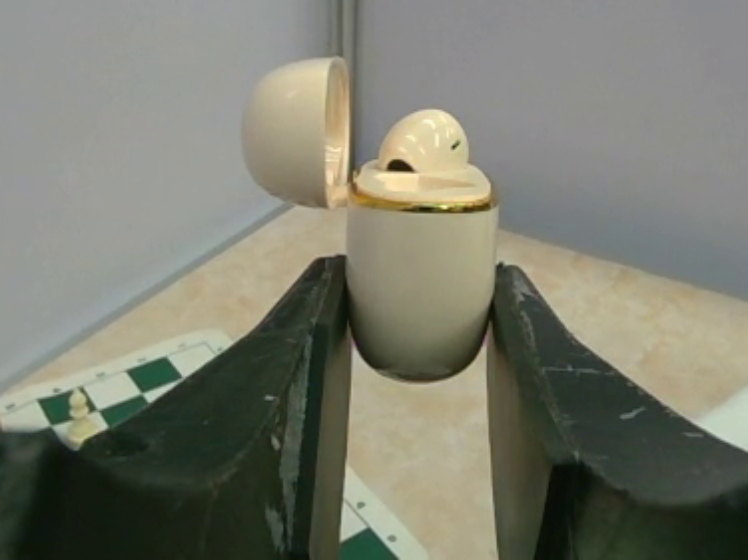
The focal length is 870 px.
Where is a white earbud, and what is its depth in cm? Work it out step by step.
Position in the image: (427, 146)
Opposite edges: (383, 141), (467, 141)
Size in pixels = 467 - 383 = 84 px
Real size ≈ 1.3 cm
Distance = focal length * real size / size in pixels = 870 * 1.3 / 84 = 13.5 cm
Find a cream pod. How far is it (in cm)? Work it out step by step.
Position in the image: (415, 196)
Opposite edges: (301, 62), (477, 350)
Size in pixels = sqrt((477 - 301)^2 + (350 - 62)^2) = 338 px
Real size ≈ 4.8 cm
Distance = focal length * real size / size in pixels = 870 * 4.8 / 338 = 12.4 cm
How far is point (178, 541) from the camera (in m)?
0.047
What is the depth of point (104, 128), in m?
0.786
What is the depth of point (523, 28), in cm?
97.1
